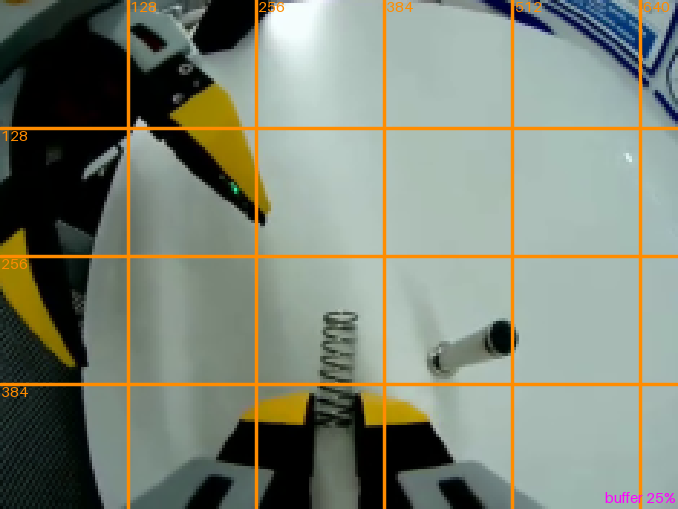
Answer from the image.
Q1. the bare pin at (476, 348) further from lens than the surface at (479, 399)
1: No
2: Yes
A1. 1

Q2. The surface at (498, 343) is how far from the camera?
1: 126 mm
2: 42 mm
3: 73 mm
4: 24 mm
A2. 3

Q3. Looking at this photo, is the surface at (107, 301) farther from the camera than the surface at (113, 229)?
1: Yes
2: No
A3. 2

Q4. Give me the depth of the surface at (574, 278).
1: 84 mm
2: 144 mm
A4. 2

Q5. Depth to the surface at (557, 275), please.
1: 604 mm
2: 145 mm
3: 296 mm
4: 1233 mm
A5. 2

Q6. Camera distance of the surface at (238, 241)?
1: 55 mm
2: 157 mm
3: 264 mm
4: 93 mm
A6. 2

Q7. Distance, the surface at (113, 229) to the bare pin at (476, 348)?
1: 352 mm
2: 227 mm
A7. 2

